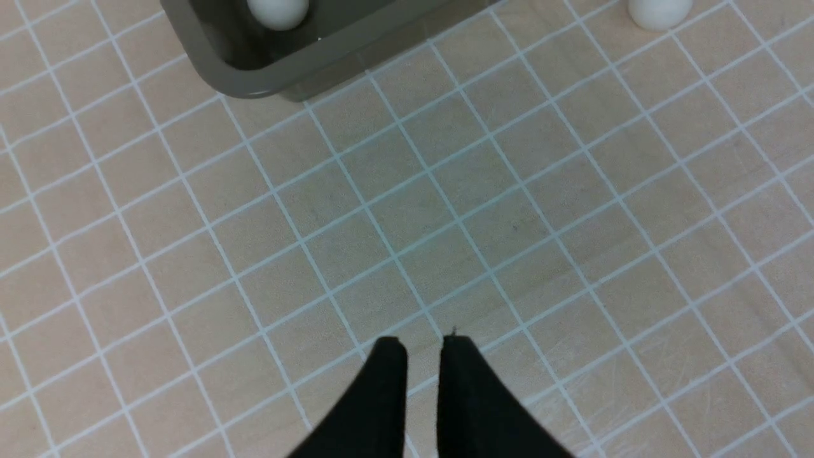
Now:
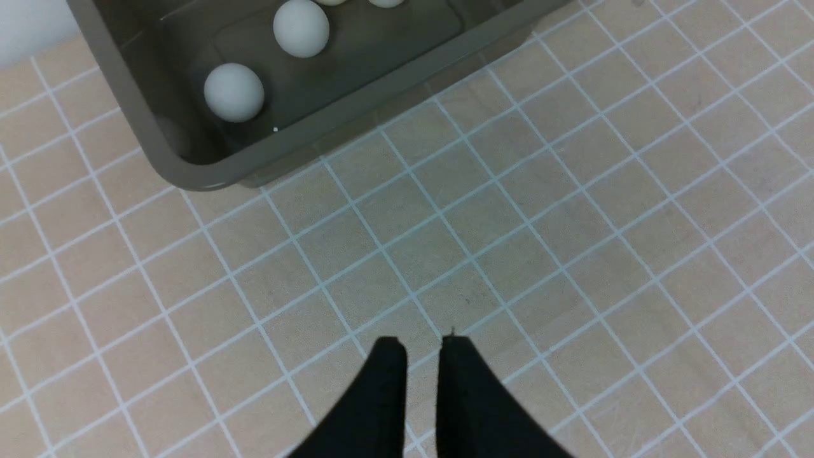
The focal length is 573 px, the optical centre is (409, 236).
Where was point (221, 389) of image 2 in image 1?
[264, 304]
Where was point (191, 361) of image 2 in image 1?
[234, 275]
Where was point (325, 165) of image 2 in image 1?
[371, 80]
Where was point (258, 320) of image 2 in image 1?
[301, 238]
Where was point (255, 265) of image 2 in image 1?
[298, 182]
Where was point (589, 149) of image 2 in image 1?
[656, 71]
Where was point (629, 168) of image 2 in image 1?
[698, 93]
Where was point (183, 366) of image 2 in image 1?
[227, 279]
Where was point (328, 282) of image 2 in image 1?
[372, 203]
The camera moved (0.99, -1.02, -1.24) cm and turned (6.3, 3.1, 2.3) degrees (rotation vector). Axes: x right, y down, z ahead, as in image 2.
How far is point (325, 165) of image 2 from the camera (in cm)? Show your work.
In image 1: (371, 80)
Lens distortion: small
With the camera's turn undone = (371, 80) rotated by (-6.3, -3.1, -2.3) degrees = (336, 148)
Parallax in y = 148 − 165 = -17 px
Pixels from centre = 148 − 236 = -88 px
Depth = (focal length × move down − pixels from centre × move ahead) ÷ parallax = (573 × (-1.02) − (-88) × (-1.24)) ÷ (-17) = (-584.46 − 109.12) ÷ (-17) = -693.58 ÷ (-17) = 40.8 cm
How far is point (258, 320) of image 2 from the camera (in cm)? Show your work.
In image 1: (301, 238)
Lens distortion: small
With the camera's turn undone = (301, 238) rotated by (-6.3, -3.1, -2.3) degrees = (269, 307)
Parallax in y = 307 − 320 = -13 px
Pixels from centre = 307 − 236 = 71 px
Depth = (focal length × move down − pixels from centre × move ahead) ÷ parallax = (573 × (-1.02) − 71 × (-1.24)) ÷ (-13) = (-584.46 − (-88.04)) ÷ (-13) = -496.42 ÷ (-13) = 38.2 cm
